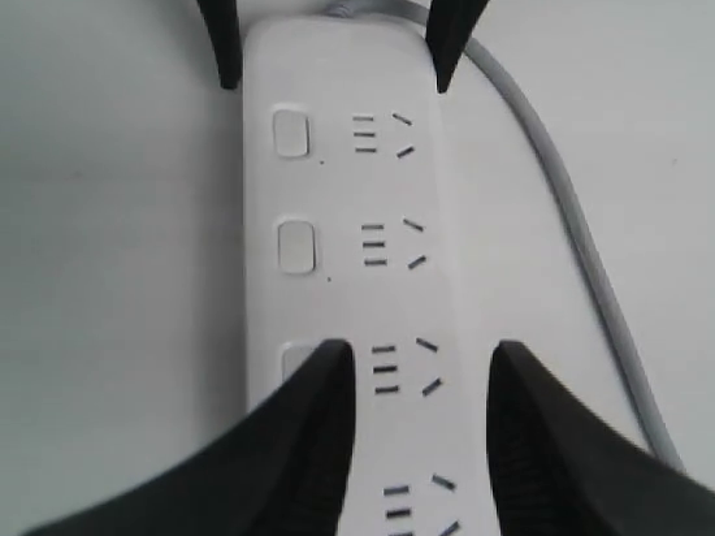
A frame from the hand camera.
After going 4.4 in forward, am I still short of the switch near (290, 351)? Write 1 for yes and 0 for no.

0

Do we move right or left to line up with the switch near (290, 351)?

left

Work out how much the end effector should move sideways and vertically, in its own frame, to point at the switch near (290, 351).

left 1.5 in, down 1.0 in

